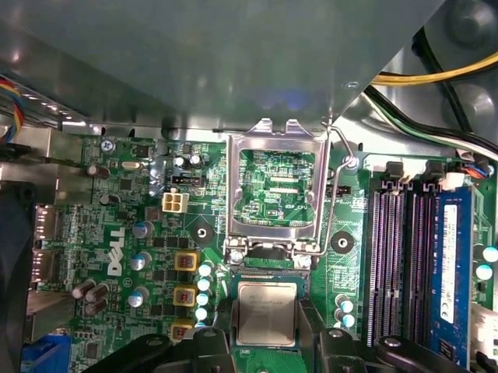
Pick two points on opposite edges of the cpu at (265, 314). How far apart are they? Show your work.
Real span ~ 3.3 cm
Edge pixels: (265, 345), (267, 282)
Apparent span = sqrt((267 - 265)**2 + (345 - 282)**2) = 63 px
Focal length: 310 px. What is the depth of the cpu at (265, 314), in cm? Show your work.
Depth = focal length * real span / apparent span = 310 * 3.3 / 63 = 16.2 cm
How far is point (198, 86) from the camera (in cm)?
11.2
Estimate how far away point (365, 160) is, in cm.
16.4
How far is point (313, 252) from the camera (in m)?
0.159
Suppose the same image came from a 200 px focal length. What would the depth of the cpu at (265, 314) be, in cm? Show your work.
Depth = focal length * real span / apparent span = 200 * 3.3 / 63 = 10.5 cm
